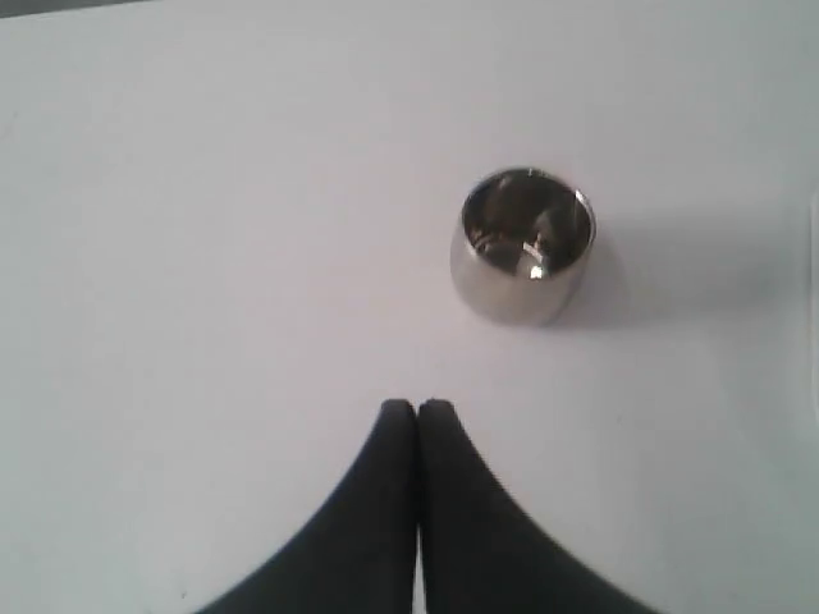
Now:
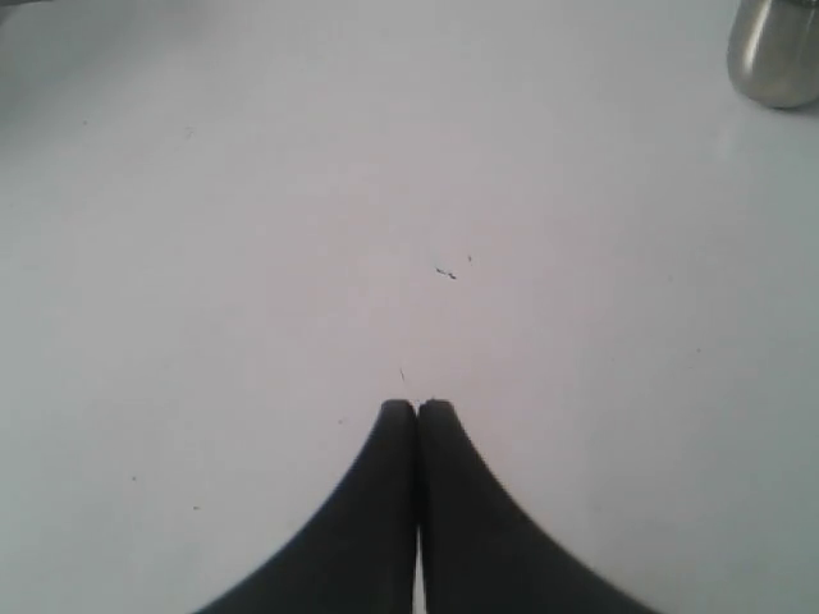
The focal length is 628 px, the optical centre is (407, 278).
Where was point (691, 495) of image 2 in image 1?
out of view
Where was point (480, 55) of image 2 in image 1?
[201, 223]
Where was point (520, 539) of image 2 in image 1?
on the gripper
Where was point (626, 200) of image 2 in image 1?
hidden
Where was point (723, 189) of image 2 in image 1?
hidden
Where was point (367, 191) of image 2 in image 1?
[73, 487]
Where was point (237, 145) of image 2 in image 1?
out of view
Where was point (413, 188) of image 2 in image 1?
[129, 477]
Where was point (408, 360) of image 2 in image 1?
out of view
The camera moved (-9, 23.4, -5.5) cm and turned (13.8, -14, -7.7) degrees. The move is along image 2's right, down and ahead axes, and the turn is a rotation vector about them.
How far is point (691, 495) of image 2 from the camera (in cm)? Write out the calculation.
In image 1: out of view, so can't triangulate
Depth by eye ≈ 24.2 cm
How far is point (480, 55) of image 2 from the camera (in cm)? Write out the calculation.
In image 1: (201, 223)
Lens distortion: small
Corrected for the turn = (201, 223) rotated by (-13.8, 14, 7.7) degrees = (360, 358)
Parallax in y = 358 - 55 = 303 px
Pixels from centre = 358 - 278 = 80 px
Depth = (focal length × move down - pixels from centre × move ahead) / parallax = (628 × 23.4 - 80 × (-5.5)) / 303 = (14695.2 - (-440)) / 303 = 15135.2 / 303 = 50.0 cm
